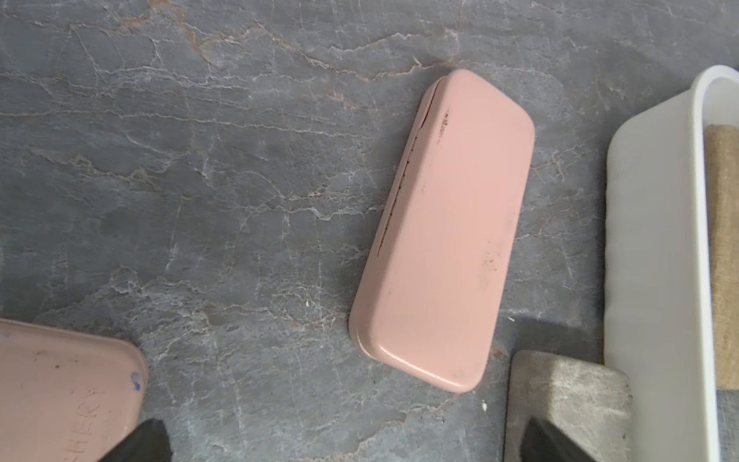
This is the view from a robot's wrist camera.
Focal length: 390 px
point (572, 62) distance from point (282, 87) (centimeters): 24.3
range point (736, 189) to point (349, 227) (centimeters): 24.2
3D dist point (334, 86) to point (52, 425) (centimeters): 18.8
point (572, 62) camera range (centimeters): 31.6
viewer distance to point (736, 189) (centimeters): 25.2
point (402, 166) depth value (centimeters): 22.3
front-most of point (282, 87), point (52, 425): point (52, 425)
